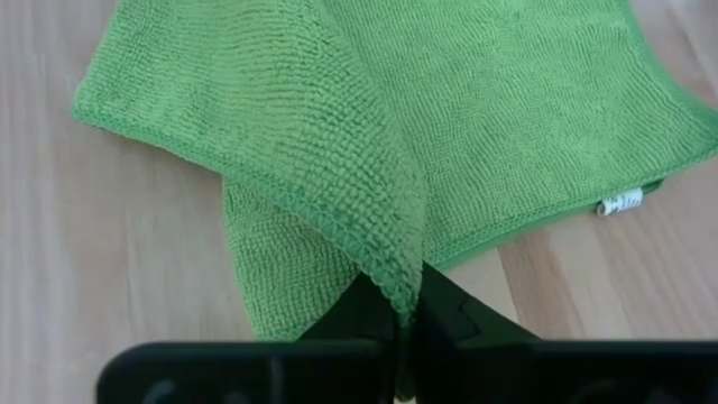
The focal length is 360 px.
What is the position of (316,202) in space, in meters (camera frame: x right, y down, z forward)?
(-0.011, -0.001, 0.092)

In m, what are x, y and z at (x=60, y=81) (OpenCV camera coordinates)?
(-0.124, -0.051, 0.148)

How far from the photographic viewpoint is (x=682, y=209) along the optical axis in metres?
0.168

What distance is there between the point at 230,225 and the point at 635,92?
18.8 cm

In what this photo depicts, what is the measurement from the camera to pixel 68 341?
0.404ft

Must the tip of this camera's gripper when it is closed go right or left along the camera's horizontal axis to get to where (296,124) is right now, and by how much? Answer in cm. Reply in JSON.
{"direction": "left", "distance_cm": 2.8}

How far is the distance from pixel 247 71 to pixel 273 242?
56mm

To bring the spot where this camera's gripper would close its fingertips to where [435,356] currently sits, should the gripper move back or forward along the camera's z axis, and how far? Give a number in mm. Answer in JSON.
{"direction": "back", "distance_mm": 42}

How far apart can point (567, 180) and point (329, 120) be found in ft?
0.359

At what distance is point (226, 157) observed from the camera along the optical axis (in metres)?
0.114

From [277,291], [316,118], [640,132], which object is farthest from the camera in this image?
[640,132]

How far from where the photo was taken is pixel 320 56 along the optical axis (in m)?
0.105

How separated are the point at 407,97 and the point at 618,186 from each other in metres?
0.097

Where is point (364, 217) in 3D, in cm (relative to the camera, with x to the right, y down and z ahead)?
(0.1, 0.3, 8.8)

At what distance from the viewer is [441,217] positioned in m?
0.140

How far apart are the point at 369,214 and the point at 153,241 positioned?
0.304 feet

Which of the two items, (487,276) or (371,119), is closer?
(371,119)

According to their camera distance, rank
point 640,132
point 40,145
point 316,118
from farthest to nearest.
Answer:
1. point 640,132
2. point 40,145
3. point 316,118

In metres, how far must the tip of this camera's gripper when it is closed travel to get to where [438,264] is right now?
0.032

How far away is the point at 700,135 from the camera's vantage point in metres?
0.158

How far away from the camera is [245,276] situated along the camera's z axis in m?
0.123

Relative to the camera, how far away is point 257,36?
115 millimetres

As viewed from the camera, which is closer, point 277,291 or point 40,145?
point 277,291

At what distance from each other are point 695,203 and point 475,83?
0.119m

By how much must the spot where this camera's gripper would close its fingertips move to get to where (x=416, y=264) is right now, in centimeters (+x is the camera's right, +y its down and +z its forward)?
(0.3, -0.5, -2.1)

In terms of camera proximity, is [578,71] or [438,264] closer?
[438,264]

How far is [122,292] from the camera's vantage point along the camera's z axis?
129 mm
